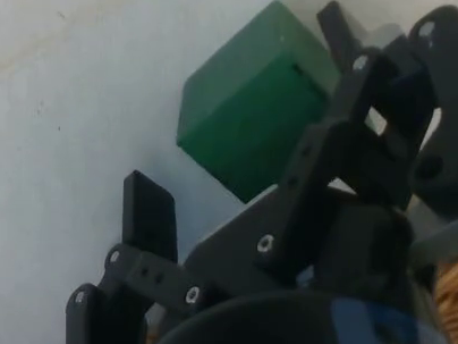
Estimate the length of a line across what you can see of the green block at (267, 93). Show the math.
Real size ≈ 6.2 cm
Endpoints: (199, 164), (318, 41)
Size in pixels = √((318 − 199)² + (164 − 41)²) = 171 px
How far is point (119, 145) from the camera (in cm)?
29.4
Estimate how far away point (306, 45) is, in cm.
23.5
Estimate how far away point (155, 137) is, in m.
0.289
